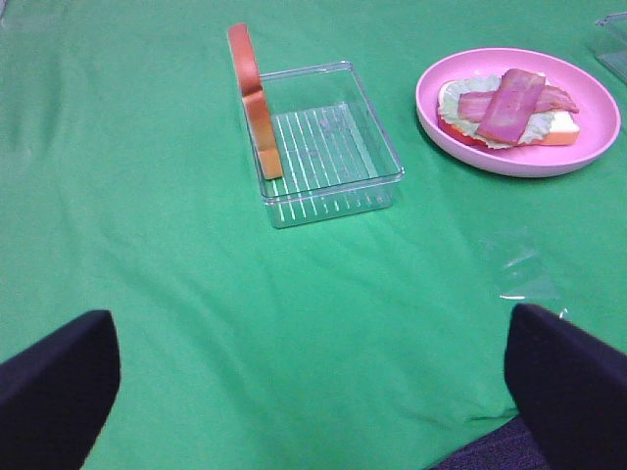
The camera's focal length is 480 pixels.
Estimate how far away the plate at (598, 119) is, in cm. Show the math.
Physical span ≈ 20.8 cm
Edge pixels: (416, 95), (618, 129)
Apparent span = √((618 - 416)² + (129 - 95)²) = 205 px
Depth = focal length · physical span / apparent span = 480 · 20.8 / 205 = 48.7 cm
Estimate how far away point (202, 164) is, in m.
0.523
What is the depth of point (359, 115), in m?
0.550
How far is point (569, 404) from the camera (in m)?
0.095
